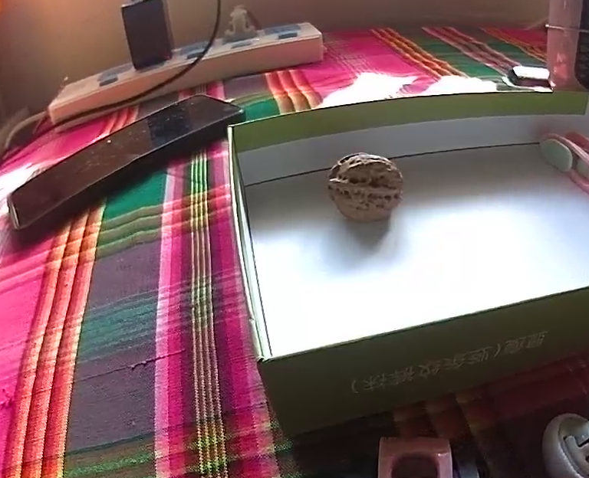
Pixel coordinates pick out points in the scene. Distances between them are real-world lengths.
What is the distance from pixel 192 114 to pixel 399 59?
0.656 ft

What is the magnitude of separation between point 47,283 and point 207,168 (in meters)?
0.108

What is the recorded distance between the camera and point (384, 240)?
0.628 feet

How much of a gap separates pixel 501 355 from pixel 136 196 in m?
0.209

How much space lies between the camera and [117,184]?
26.6 cm

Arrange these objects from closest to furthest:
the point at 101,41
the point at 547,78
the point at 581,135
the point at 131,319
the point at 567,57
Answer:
1. the point at 131,319
2. the point at 581,135
3. the point at 567,57
4. the point at 547,78
5. the point at 101,41

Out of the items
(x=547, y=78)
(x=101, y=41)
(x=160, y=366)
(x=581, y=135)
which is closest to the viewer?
(x=160, y=366)

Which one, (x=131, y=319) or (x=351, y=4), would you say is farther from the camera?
(x=351, y=4)

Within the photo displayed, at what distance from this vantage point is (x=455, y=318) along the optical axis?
0.110 metres

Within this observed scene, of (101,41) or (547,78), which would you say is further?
(101,41)

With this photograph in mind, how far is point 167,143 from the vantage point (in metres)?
0.280

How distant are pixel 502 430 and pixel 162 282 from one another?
0.474ft

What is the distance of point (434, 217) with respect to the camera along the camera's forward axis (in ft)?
0.656

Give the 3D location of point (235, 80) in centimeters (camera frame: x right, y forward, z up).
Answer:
(-5.6, 39.7, 13.9)

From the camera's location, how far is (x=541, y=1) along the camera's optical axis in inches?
20.45

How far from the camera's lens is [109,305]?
0.191 m

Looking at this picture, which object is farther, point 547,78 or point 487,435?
point 547,78

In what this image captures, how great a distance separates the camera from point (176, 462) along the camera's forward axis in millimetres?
129

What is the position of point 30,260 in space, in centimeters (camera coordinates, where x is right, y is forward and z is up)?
(-14.6, 23.1, -0.3)

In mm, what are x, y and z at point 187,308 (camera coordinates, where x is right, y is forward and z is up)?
(-42, 181, -25)

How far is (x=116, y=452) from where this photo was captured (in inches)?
5.31

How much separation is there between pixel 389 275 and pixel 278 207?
0.223ft

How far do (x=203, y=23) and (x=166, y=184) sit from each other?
1.149ft
